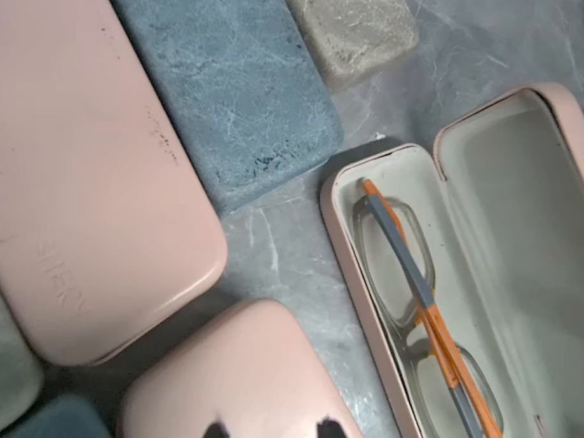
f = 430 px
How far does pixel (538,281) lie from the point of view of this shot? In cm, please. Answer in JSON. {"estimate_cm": 19.7}
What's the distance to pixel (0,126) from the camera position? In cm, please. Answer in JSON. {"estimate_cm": 12.6}
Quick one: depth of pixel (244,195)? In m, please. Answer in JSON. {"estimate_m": 0.156}
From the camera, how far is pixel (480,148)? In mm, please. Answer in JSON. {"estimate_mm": 198}
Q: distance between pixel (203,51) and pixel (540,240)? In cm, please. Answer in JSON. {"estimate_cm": 15.9}
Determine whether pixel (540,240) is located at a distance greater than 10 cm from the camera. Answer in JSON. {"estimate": true}
